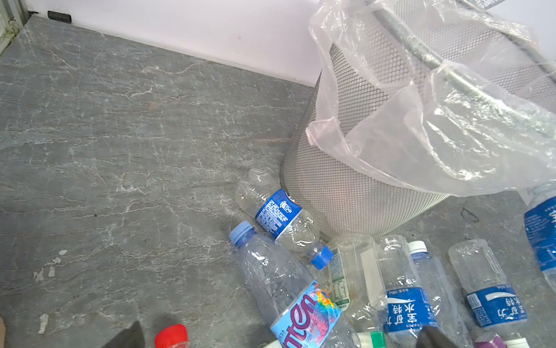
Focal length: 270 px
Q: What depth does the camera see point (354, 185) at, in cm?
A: 34 centimetres from the camera.
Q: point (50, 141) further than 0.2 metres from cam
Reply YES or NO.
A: YES
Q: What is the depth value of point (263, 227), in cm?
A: It's about 38 centimetres away.
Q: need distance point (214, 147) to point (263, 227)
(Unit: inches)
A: Somewhere around 6 inches.
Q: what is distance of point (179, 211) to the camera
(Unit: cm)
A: Point (179, 211) sits about 38 centimetres away.
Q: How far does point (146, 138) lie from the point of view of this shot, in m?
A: It's 0.43 metres away.
